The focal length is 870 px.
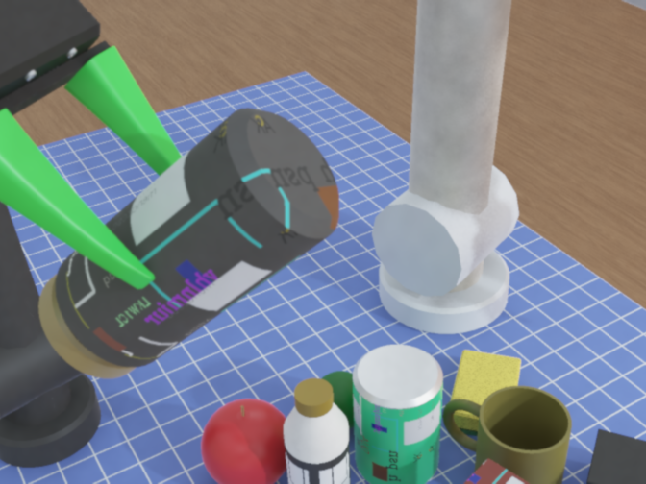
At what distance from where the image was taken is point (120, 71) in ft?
1.395

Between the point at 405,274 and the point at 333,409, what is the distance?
253 mm

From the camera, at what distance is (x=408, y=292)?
914 mm

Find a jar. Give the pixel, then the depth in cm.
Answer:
(194, 244), 36.2 cm

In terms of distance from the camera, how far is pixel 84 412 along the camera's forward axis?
0.796m

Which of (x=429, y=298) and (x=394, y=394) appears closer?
(x=394, y=394)

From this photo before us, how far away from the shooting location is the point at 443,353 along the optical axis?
2.907 feet

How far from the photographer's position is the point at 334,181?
0.388 meters

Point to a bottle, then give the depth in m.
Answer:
[316, 437], 0.672 m

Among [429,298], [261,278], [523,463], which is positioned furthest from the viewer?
[429,298]

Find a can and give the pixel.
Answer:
(397, 415)

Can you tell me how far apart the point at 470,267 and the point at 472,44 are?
0.757 ft

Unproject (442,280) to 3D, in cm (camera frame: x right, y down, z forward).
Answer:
(12.0, 3.9, 86.9)

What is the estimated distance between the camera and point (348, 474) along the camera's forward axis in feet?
2.349

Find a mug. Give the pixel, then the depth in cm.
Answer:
[517, 428], 76.5 cm

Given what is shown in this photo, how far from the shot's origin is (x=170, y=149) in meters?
0.430

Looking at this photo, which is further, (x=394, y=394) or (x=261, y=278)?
(x=394, y=394)

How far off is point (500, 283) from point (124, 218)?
1.973ft

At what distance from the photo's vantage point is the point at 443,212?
2.763 feet

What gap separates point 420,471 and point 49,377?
0.328 meters

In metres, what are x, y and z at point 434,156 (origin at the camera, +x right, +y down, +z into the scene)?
(0.106, -0.081, 0.819)
